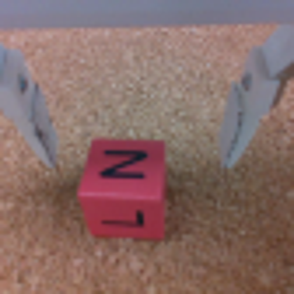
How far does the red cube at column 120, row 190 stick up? 35 millimetres.
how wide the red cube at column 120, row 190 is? 35 millimetres.
